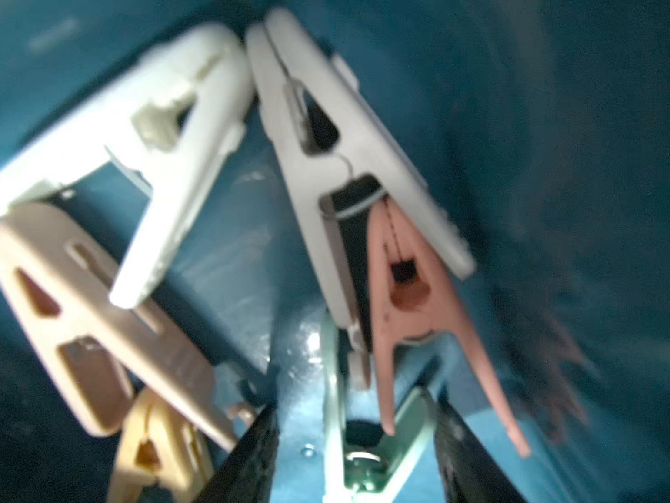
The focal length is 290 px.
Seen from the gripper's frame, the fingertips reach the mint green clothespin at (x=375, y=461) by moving 0.8cm right, 0.7cm down and 0.8cm back.
